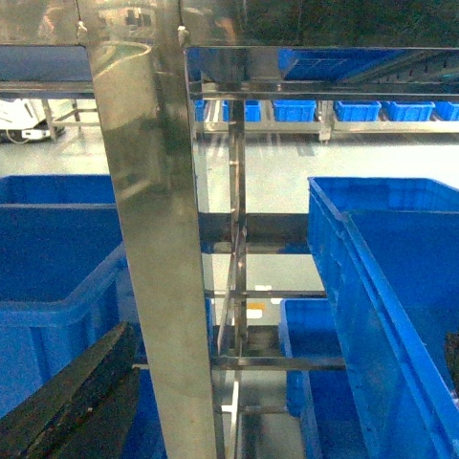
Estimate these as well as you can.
For the fingertips to be even with the wide post at x=153, y=248, the arm must advance 0.085 meters.
The off-center distance of the wide post at x=153, y=248 from the gripper centerline is 0.061 meters left.
